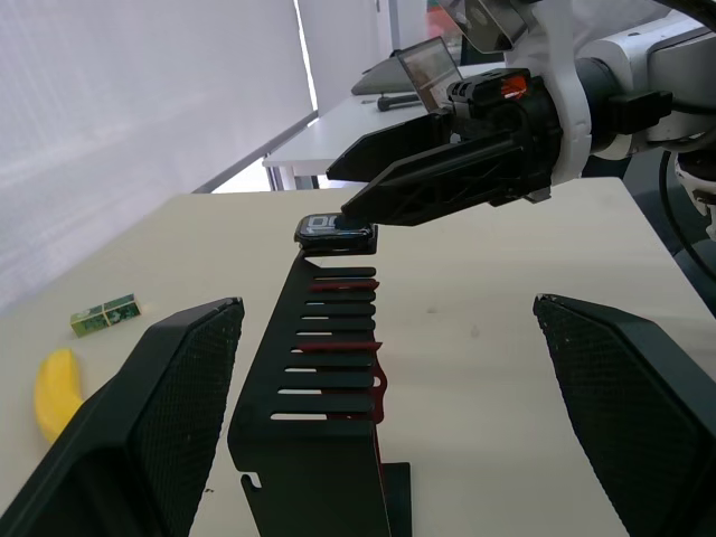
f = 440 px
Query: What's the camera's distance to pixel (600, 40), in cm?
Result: Roughly 21.4 centimeters.
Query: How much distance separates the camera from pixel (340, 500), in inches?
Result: Roughly 5.3 inches.
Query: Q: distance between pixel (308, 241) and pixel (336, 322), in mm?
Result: Roughly 50 millimeters.
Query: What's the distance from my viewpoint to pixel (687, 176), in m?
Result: Roughly 0.257 meters.
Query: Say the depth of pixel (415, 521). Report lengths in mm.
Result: Roughly 267 millimeters.
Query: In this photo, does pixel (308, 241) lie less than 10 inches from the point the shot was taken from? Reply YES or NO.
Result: YES.
